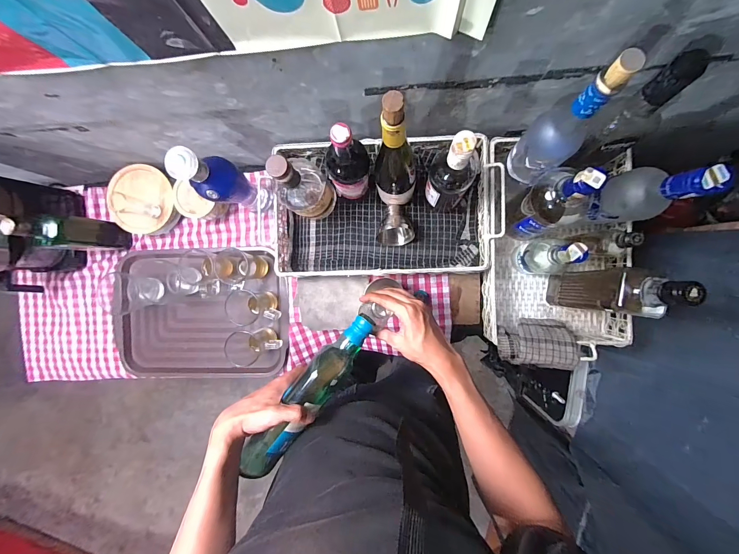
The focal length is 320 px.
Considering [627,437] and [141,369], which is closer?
[627,437]

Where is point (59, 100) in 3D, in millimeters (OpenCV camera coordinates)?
(-452, -257, 472)

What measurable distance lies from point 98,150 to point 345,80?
22.78 inches

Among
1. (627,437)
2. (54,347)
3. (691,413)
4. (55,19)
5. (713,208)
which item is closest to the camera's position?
(55,19)

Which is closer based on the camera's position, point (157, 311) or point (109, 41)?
point (109, 41)

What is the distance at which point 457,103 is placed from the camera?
50.6cm

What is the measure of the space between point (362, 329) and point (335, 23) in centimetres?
37.7

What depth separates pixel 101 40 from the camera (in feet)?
1.19

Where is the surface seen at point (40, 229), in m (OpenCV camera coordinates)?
(-0.623, -0.089, 0.612)

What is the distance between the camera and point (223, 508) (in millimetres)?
400

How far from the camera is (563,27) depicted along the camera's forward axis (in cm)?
36.1

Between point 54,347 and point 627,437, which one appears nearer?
point 627,437

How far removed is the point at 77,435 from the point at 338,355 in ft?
5.86

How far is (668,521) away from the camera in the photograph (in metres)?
0.55

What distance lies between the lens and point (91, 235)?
0.74 metres

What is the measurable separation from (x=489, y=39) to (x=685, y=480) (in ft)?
2.49

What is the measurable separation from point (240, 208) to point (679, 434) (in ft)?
3.20

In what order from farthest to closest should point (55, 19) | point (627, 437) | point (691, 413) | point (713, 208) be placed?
point (713, 208) → point (627, 437) → point (691, 413) → point (55, 19)

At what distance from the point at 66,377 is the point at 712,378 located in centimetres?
137.5

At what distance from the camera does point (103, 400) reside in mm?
1518

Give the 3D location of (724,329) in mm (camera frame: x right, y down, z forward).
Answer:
(558, 83, 507)

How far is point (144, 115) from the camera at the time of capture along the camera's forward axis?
0.52m

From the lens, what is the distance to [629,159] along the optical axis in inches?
22.36
